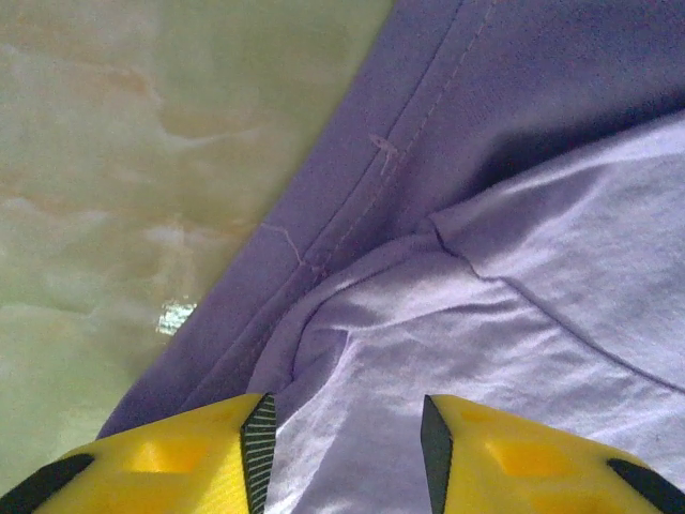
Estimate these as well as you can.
Q: Distance from the jaw tips to the shirt at (514, 321) along the approach axis, in m? Answer in JSON.
A: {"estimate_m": 0.025}
Q: Whether the shirt at (514, 321) is to the gripper's right. Answer in JSON.
A: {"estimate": true}
